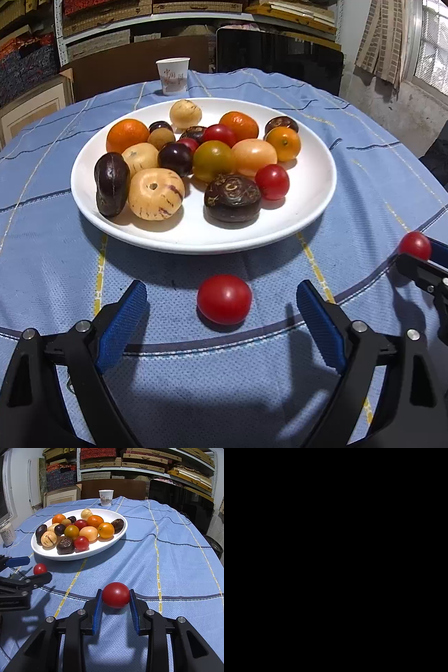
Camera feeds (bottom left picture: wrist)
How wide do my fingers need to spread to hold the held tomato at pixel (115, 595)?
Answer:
3 cm
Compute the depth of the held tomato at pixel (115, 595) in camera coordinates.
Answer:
11 cm
